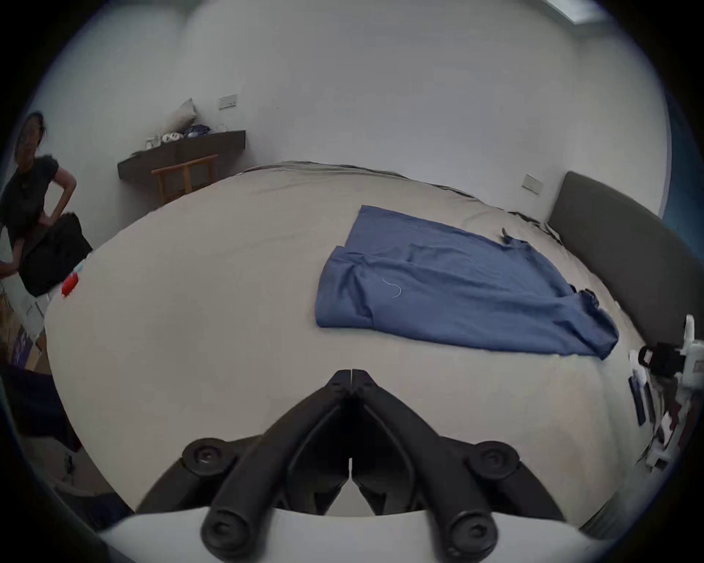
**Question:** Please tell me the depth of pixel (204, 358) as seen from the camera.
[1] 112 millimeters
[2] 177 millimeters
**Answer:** [2] 177 millimeters

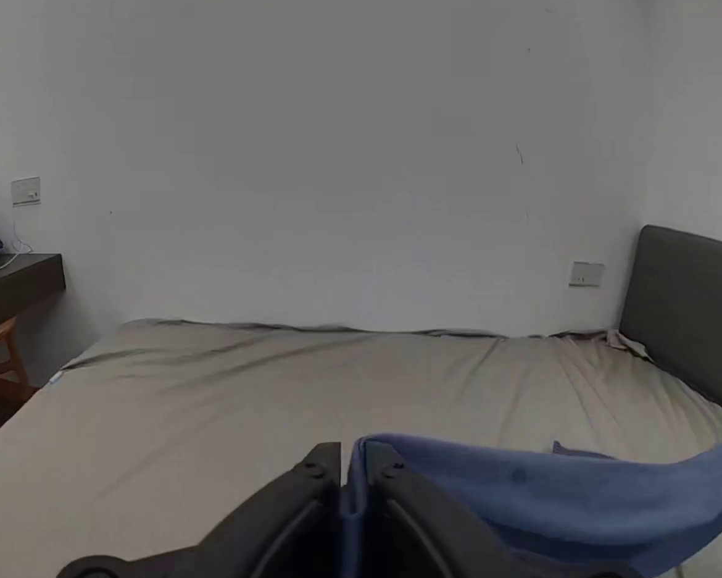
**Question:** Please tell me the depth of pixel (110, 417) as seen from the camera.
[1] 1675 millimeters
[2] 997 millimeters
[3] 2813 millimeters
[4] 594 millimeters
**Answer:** [4] 594 millimeters

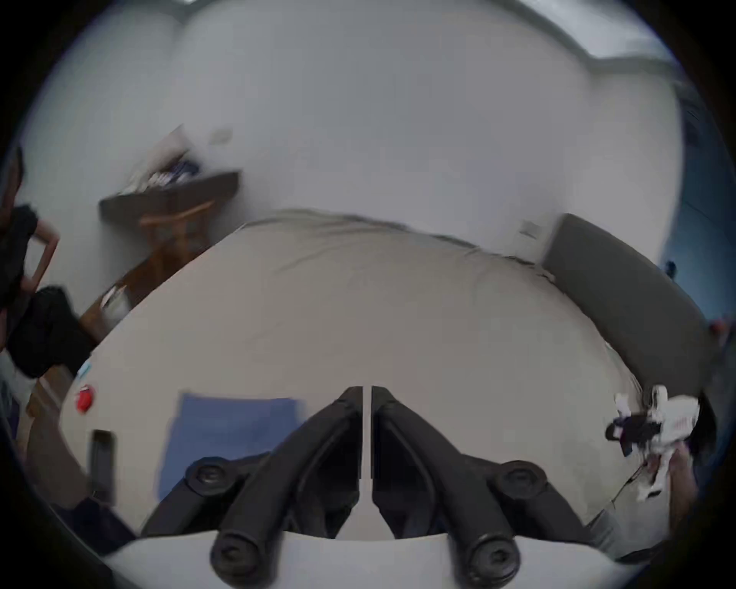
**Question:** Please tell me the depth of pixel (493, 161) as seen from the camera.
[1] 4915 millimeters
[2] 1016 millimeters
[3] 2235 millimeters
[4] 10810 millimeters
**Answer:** [2] 1016 millimeters

